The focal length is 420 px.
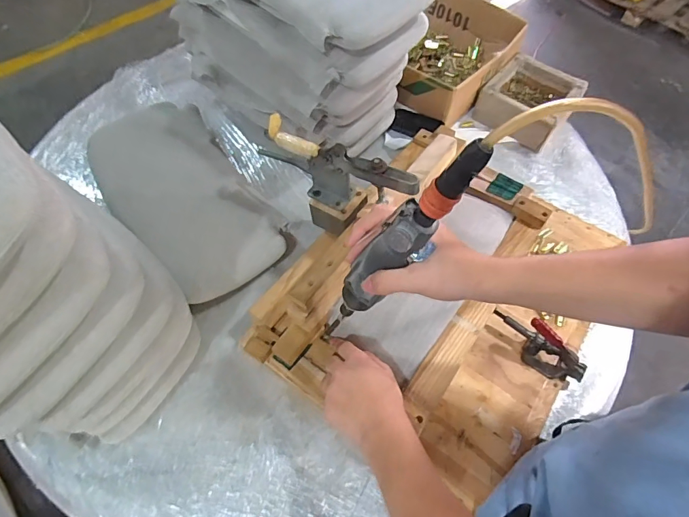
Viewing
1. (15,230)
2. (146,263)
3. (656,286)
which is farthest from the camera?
(146,263)

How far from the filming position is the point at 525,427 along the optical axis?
22.99 inches

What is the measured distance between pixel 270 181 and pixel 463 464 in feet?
1.983

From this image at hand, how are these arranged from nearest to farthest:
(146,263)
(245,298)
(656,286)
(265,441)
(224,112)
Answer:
(656,286) < (146,263) < (265,441) < (245,298) < (224,112)

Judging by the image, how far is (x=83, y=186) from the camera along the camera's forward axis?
89.5cm

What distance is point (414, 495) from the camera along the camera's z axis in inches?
15.19

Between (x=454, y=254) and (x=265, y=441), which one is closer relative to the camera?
(x=454, y=254)

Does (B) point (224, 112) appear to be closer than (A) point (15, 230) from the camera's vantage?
No

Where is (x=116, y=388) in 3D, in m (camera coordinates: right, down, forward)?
(-0.252, 0.143, 0.461)

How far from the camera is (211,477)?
55.7 cm

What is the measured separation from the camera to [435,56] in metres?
1.006

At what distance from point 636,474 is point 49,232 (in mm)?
467

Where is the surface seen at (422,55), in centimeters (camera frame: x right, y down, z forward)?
(18.7, -48.8, 100.5)

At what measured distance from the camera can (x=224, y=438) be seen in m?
0.584

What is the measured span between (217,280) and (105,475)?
29.7 cm

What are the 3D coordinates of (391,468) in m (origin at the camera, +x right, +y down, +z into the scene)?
(0.047, 0.210, 0.417)

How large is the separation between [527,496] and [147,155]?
30.67 inches

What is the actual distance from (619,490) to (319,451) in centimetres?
37.7

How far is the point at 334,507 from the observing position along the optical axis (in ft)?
1.797

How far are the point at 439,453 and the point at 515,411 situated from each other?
0.423 ft

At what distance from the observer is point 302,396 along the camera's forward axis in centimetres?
61.7

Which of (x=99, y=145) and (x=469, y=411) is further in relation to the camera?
(x=99, y=145)

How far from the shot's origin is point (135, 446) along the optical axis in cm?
57.6
